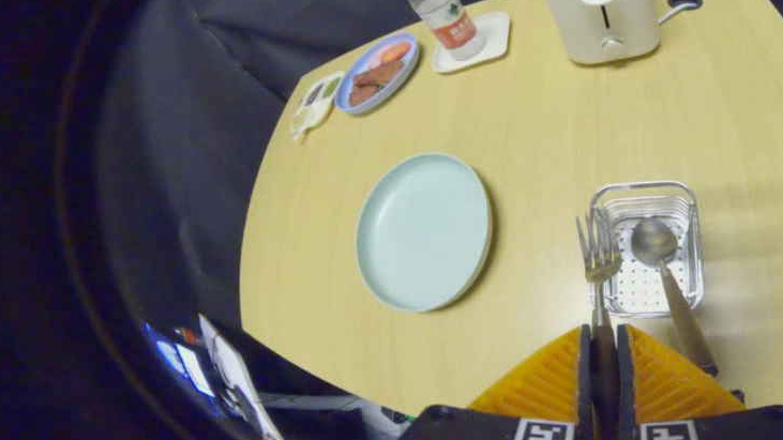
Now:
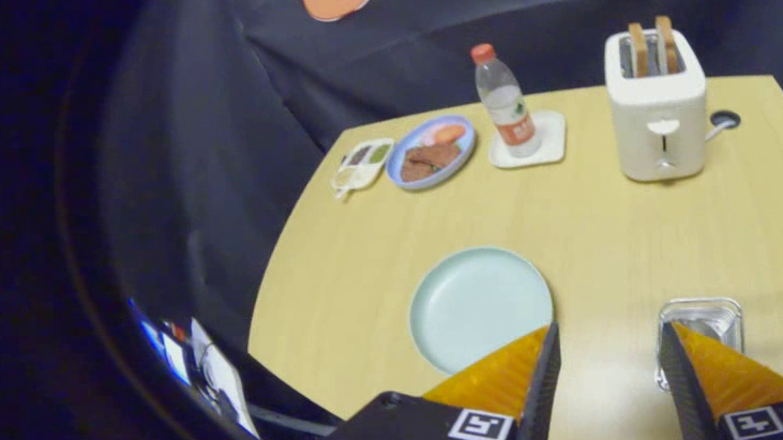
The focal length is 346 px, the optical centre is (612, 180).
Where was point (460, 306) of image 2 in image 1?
[403, 223]
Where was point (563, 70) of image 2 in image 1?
out of view
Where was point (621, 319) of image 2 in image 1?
[569, 213]
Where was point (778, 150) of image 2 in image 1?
[744, 31]
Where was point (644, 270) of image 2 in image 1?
[591, 160]
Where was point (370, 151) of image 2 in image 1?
[323, 88]
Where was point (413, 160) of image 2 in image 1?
[360, 84]
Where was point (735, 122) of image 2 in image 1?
[696, 4]
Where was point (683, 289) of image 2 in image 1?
[637, 176]
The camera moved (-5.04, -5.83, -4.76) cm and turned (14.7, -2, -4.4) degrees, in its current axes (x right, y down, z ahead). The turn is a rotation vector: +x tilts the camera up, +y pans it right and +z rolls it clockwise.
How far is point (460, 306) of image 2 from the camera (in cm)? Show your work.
Same point in image 1: (403, 223)
Lens distortion: too large to triangulate
Depth by eye ≈ 39.7 cm
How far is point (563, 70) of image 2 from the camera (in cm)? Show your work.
Same point in image 1: out of view, so can't triangulate
Depth by eye ≈ 77.9 cm
